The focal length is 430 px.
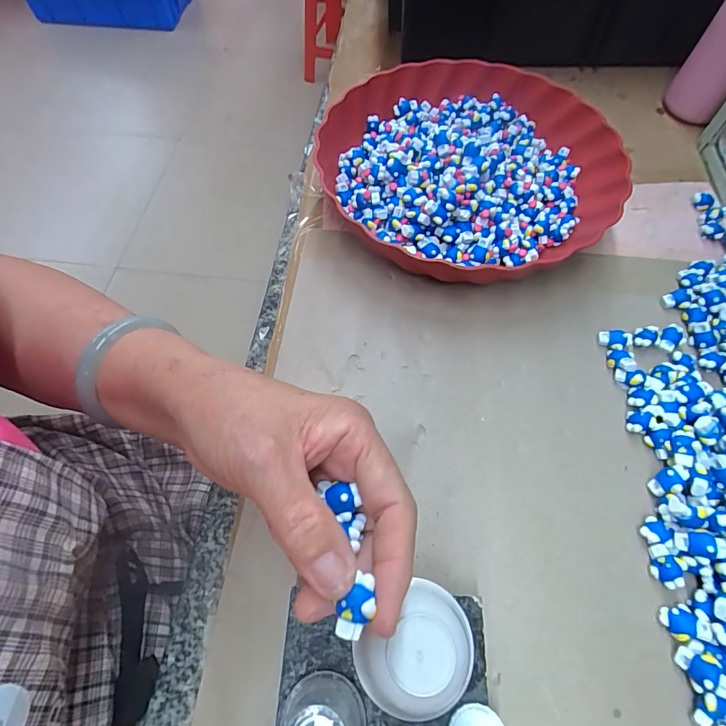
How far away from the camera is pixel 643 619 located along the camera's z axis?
0.231m

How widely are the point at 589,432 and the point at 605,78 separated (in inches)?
17.36

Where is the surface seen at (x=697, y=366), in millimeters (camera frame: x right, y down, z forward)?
(236, 2, 302)

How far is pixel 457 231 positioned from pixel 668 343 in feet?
0.565

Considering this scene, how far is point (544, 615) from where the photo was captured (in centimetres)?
23.0

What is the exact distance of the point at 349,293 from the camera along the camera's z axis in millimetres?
335

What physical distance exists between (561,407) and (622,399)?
4.2cm

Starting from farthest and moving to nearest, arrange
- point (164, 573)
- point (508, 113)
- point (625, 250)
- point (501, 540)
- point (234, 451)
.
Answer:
point (508, 113) > point (625, 250) > point (164, 573) > point (501, 540) > point (234, 451)

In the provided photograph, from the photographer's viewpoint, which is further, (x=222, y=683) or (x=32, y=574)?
(x=222, y=683)

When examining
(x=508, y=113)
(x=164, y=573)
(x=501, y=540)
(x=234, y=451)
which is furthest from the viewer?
(x=508, y=113)

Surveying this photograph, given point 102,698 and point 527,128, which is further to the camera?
point 527,128

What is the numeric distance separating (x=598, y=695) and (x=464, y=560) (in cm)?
8.6

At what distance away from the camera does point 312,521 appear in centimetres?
15.3

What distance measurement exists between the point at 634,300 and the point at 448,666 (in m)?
0.298

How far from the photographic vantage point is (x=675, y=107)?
44.5 centimetres

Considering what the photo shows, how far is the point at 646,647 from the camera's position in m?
0.224

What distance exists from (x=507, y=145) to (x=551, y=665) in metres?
0.391

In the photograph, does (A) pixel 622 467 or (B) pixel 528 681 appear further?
(A) pixel 622 467

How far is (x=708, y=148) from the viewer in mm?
416

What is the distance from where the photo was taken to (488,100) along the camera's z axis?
16.23 inches

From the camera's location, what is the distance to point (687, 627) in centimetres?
22.2

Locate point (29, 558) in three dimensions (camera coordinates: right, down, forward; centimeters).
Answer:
(-13.4, 7.8, 17.2)

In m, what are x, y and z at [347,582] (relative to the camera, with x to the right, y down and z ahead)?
(-0.005, 0.077, 0.150)
